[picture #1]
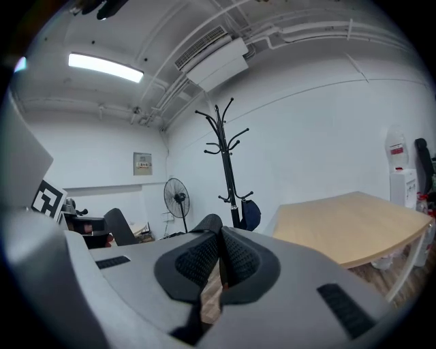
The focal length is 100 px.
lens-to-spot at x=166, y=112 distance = 2.43 m
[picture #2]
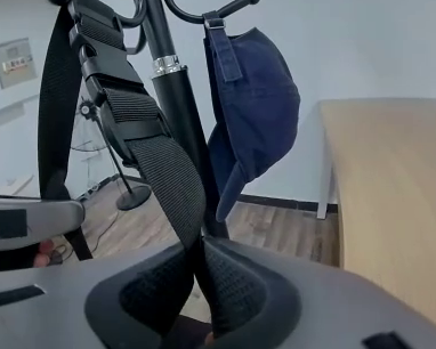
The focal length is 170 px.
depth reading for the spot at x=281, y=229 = 1.18 m
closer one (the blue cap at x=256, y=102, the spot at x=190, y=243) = the spot at x=190, y=243
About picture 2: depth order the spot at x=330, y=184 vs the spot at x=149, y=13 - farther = the spot at x=330, y=184
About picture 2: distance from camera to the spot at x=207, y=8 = 0.77 m
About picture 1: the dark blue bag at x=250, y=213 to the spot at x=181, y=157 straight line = 2.34 m
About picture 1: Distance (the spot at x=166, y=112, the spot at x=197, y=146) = 1.47 m
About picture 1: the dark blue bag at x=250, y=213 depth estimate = 0.65 m
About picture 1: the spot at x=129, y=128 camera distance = 2.22 m
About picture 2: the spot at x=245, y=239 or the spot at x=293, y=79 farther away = the spot at x=245, y=239
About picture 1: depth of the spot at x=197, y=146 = 2.22 m
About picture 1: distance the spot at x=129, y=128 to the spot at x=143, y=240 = 2.99 m
